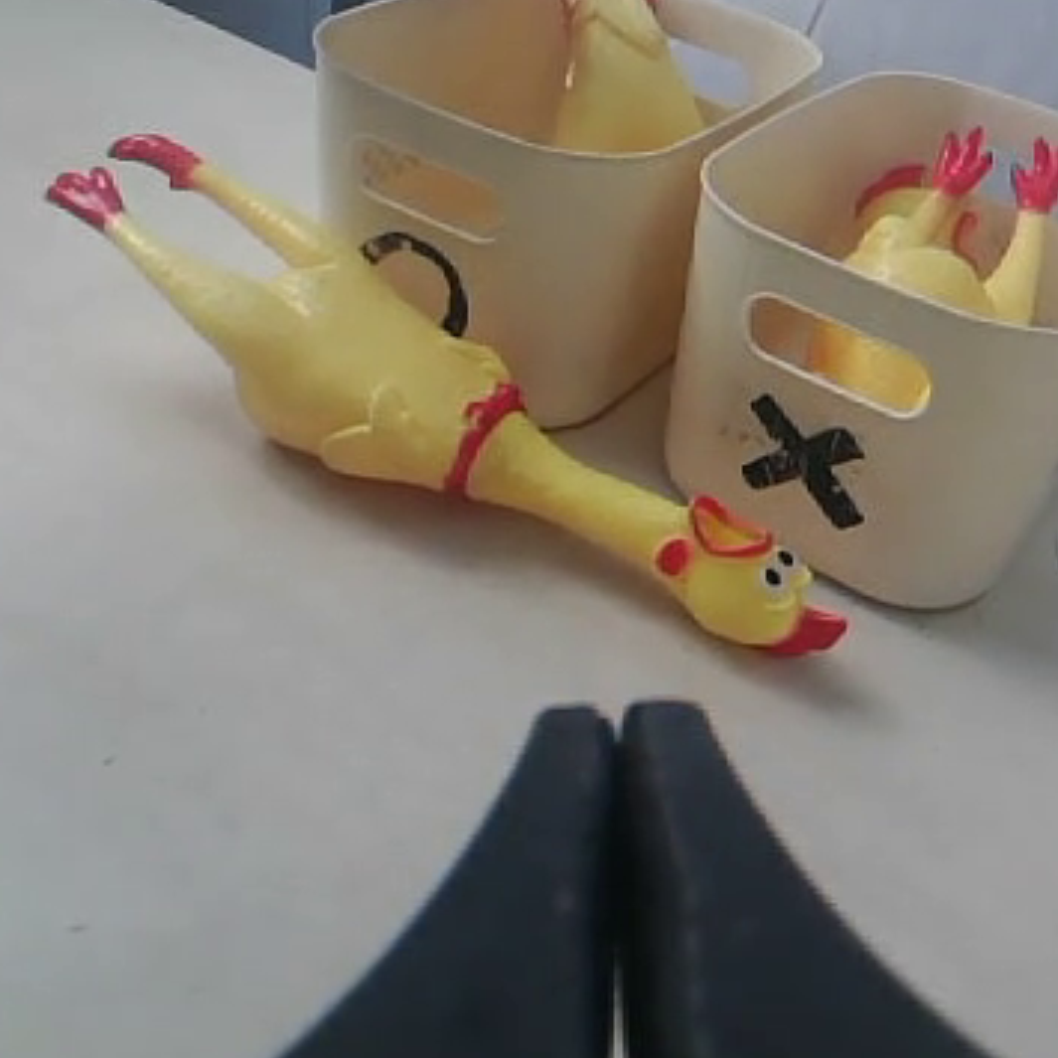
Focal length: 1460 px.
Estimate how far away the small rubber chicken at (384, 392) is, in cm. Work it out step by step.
Actual span ≈ 34.4 cm
Opposite edges: (68, 173), (754, 648)
Span in the image = √((754 - 68)² + (648 - 173)²) = 834 px
Distance = focal length · actual span / span in the image = 1460 · 34.4 / 834 = 60.2 cm
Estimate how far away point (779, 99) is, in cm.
66.5
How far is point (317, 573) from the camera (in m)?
0.563
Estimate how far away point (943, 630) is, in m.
0.594
